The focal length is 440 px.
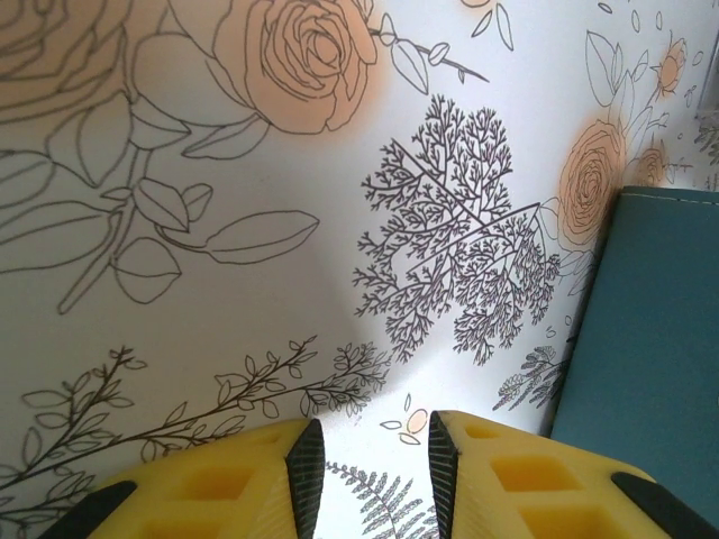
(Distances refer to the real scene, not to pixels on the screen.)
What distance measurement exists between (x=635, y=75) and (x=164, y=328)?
5.94 inches

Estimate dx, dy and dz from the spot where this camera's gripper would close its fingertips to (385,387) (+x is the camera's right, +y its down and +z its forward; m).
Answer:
(0.004, -0.007, 0.010)

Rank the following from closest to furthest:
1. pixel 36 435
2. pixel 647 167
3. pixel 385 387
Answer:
pixel 36 435 < pixel 385 387 < pixel 647 167

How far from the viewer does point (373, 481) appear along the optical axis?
110 mm

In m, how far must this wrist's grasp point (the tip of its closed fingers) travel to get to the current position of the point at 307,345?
0.03

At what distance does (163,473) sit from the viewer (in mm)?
65

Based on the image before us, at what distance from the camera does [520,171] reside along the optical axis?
4.43 inches

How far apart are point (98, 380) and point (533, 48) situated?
0.366 ft

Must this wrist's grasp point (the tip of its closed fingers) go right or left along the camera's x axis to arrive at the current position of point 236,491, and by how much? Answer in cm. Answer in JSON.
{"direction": "left", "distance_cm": 2.2}

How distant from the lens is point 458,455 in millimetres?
69

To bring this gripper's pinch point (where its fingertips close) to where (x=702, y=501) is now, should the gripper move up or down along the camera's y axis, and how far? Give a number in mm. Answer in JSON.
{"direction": "down", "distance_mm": 28}

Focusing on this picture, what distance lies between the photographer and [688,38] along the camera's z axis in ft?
0.49

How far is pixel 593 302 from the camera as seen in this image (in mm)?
154

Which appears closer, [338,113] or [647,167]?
[338,113]

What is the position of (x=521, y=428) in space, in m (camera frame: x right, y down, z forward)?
(0.056, 0.056, 0.154)

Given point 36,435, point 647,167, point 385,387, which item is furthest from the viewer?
point 647,167

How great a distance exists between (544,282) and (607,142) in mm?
48

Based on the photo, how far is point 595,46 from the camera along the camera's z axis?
11.8cm

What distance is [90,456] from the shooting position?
6.6 cm

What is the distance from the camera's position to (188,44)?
5.9cm

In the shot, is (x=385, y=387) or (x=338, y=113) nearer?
(x=338, y=113)

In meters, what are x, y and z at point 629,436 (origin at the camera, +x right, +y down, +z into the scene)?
(0.084, 0.052, 0.136)

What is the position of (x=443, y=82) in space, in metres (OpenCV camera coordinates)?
(0.016, -0.038, 0.089)

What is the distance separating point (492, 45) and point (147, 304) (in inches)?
3.38

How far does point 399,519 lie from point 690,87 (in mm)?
184

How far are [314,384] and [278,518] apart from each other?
0.096 feet
